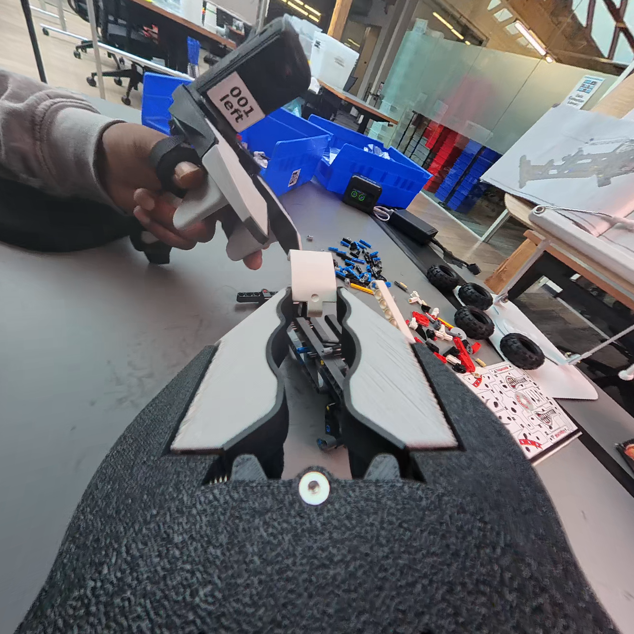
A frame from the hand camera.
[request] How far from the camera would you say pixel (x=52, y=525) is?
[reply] 0.126 m, roughly.
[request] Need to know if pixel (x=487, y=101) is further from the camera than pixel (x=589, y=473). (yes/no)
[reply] Yes
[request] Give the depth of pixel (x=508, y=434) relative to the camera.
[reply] About 0.066 m from the camera.
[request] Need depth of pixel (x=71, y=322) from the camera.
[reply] The depth is 0.198 m.
